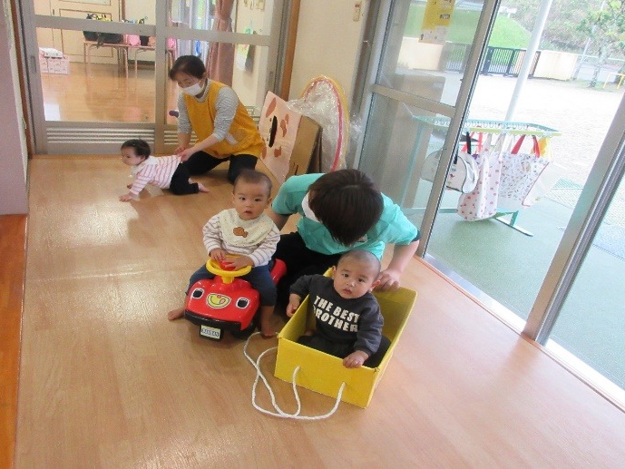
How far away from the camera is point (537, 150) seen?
3170 mm

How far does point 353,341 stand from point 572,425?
76 cm

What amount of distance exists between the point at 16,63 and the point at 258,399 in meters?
2.63

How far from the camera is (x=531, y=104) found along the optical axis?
3764 mm

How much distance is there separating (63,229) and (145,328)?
94cm

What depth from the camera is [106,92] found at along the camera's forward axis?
512 centimetres

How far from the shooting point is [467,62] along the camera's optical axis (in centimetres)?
240

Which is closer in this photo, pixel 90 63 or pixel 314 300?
pixel 314 300

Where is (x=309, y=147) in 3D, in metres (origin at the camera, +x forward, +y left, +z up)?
(2.89, 0.02, 0.50)

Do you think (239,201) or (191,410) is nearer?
(191,410)

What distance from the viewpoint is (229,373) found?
163 centimetres

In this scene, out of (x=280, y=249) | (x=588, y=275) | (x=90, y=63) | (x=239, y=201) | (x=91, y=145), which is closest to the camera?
(x=239, y=201)

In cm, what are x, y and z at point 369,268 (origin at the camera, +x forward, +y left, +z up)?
(151, -17, -10)

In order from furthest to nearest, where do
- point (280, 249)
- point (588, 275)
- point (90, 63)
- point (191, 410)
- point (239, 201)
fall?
point (90, 63) → point (588, 275) → point (280, 249) → point (239, 201) → point (191, 410)

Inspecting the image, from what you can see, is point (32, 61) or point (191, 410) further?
point (32, 61)

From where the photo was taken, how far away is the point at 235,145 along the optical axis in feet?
11.0

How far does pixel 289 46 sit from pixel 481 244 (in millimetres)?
1989

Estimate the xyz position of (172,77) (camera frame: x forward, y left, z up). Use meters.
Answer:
(2.95, 0.83, 0.94)

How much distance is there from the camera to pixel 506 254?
10.1 ft

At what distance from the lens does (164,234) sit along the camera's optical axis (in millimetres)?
2499

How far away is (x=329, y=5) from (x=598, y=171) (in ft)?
7.07

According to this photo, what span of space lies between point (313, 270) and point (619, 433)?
116 cm

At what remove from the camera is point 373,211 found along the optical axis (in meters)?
1.46
